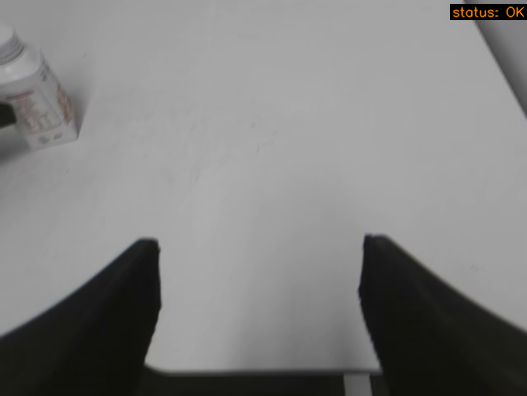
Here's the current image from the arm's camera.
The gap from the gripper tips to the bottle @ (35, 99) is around 365 mm.
